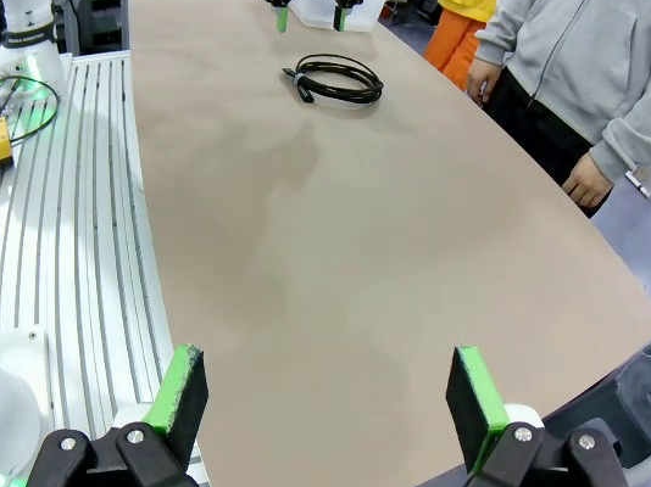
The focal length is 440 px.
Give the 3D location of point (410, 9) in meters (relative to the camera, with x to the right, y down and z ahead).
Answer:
(0.850, -2.318, 3.899)

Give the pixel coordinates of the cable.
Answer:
(337, 78)

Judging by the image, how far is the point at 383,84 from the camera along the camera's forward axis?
70.6 cm

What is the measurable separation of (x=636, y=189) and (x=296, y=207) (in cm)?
323.3

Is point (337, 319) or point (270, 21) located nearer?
point (337, 319)

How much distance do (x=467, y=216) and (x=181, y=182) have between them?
34.9 cm

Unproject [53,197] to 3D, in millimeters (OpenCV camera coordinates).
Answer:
(-439, -75, 618)

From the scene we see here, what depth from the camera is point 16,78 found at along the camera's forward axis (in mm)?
752

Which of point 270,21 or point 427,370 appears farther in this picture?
point 270,21

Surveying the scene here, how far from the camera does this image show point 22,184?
2.054 ft

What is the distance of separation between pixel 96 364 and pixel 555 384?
50.4 cm

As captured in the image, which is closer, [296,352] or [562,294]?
[296,352]

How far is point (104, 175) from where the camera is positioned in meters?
0.673

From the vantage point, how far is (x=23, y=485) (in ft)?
1.088

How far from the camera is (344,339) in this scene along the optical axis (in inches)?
15.11

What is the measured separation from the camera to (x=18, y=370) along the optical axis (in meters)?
0.413

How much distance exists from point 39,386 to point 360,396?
36.0 centimetres

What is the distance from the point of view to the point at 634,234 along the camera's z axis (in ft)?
7.386
